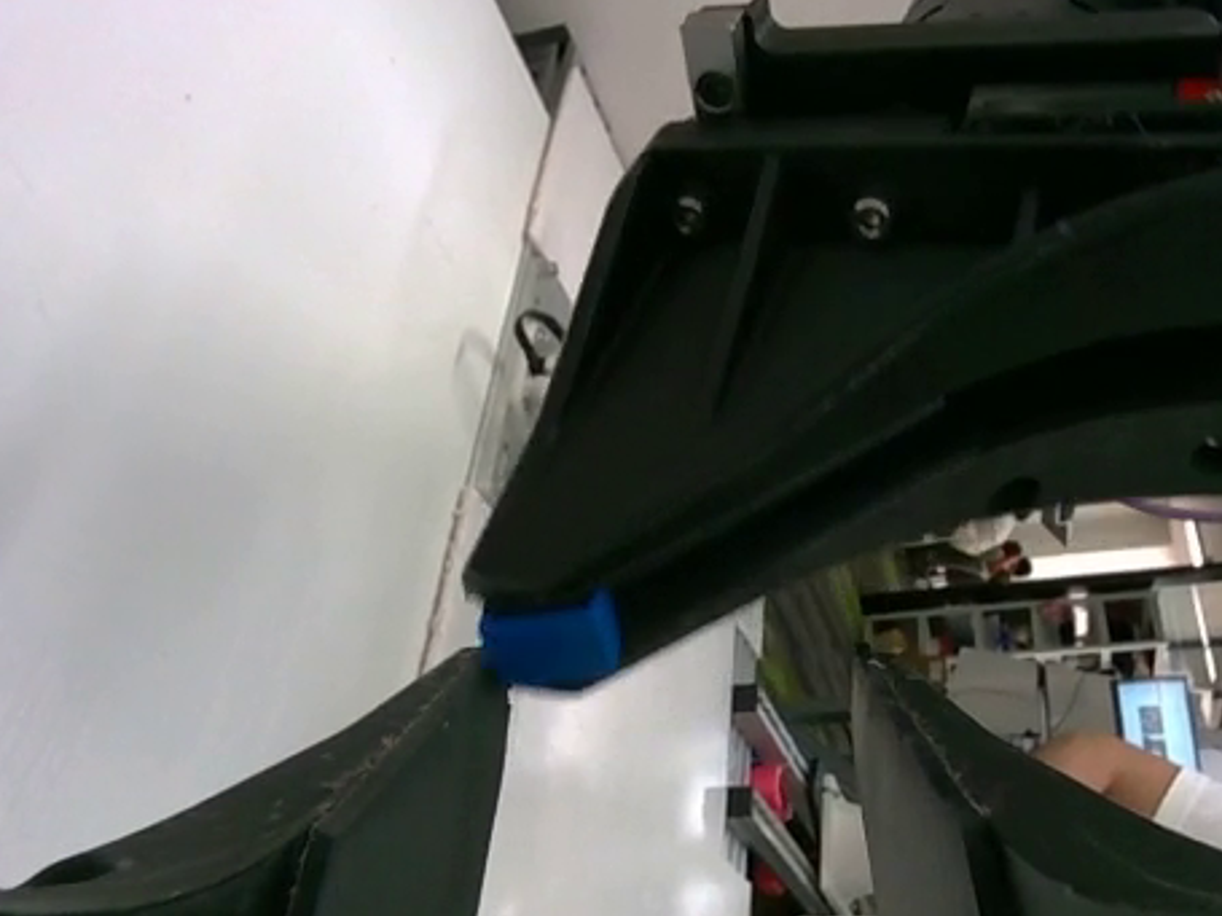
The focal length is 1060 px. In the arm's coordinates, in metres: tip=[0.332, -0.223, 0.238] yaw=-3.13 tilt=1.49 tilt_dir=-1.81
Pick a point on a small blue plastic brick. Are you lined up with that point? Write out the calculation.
Small blue plastic brick: at (554, 640)
Going straight down, the gripper lands: left of the picture
Error right in the picture: about -0.018 m (measured parallel to the ground, though from here the point appears right of the landing spot)
Error up in the picture: about 0.000 m
Picture right, in the arm's axes = (cos(yaw), sin(yaw)) = (cos(-3.13), sin(-3.13)) = (-1.000, -0.012)
Picture up, in the arm's axes = (-sin(yaw), cos(yaw)) = (0.012, -1.000)
Move = error right * picture right + error up * picture up = -0.018 * (-1.000, -0.012) + 0.000 * (0.012, -1.000) = (0.018, 0.000) m
New position = tip + move = (0.332, -0.223) + (0.018, 0.000) = (0.350, -0.223) m
Length of the move = sqrt(0.018^2 + 0.000^2) = 0.018 m
Lined up (within 0.02 m)? 0.018 < 0.02, so yes
